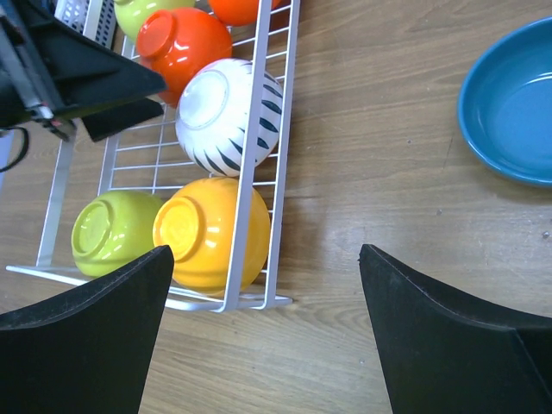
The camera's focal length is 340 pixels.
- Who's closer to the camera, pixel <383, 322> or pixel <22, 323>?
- Pixel <22, 323> is the nearer one.
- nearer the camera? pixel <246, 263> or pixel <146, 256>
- pixel <146, 256>
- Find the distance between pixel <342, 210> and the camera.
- 31.5 cm or so.
